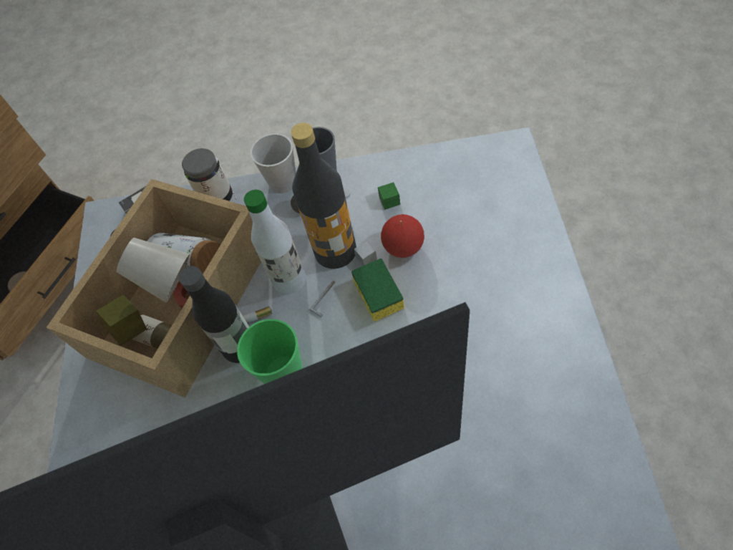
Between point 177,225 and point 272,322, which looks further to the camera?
point 177,225

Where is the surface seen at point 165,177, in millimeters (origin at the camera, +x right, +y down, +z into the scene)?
(-810, -391, 2486)

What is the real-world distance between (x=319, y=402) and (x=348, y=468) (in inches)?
8.95

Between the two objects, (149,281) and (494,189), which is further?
(494,189)

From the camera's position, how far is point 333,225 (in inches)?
38.12

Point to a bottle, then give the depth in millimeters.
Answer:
(321, 203), 913 millimeters

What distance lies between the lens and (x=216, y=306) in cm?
86.9

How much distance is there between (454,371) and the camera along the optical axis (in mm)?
582

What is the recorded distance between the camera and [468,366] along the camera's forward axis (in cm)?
95.7

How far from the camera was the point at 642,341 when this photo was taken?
1924 millimetres

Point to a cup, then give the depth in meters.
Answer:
(272, 155), 1.159 meters

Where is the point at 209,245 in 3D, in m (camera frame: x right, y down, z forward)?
(-0.257, -0.047, 1.008)

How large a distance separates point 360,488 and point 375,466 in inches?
5.97

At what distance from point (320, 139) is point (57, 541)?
2.582 ft

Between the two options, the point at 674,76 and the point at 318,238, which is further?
the point at 674,76

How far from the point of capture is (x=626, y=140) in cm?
232.9

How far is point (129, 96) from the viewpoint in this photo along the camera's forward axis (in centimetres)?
275.7

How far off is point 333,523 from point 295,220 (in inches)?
20.93

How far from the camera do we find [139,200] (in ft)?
3.418
